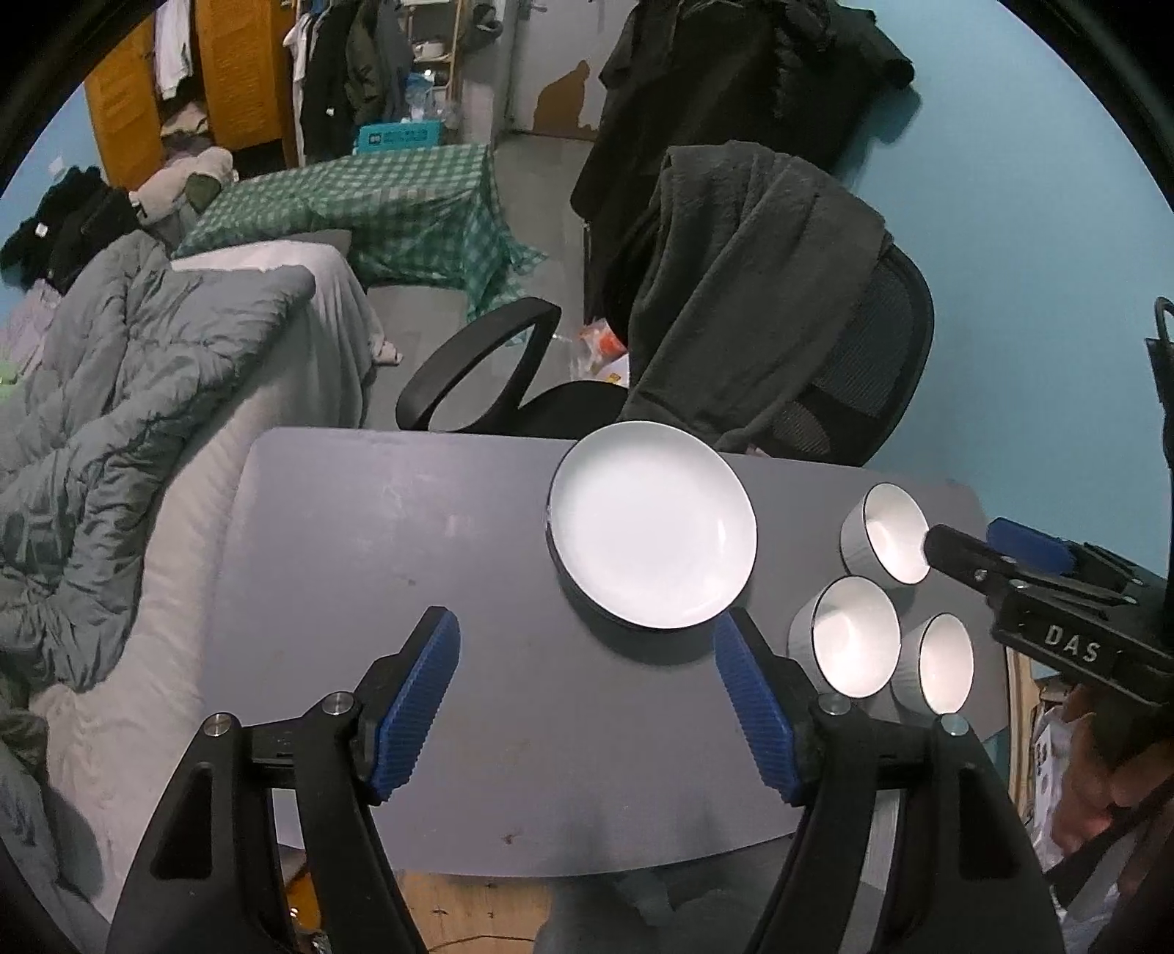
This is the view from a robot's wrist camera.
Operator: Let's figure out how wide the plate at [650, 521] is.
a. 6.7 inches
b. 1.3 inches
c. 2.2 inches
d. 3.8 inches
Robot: a
